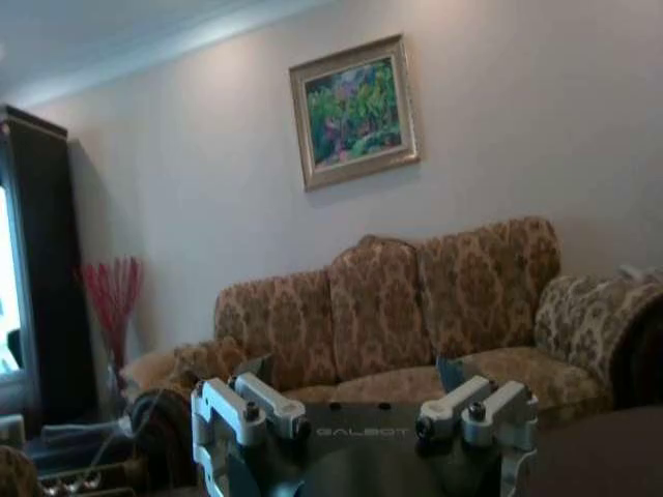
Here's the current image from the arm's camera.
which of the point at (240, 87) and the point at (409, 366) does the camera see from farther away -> the point at (240, 87)
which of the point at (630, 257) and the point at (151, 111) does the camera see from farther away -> the point at (151, 111)
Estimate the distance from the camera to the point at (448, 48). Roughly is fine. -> 2.2 meters
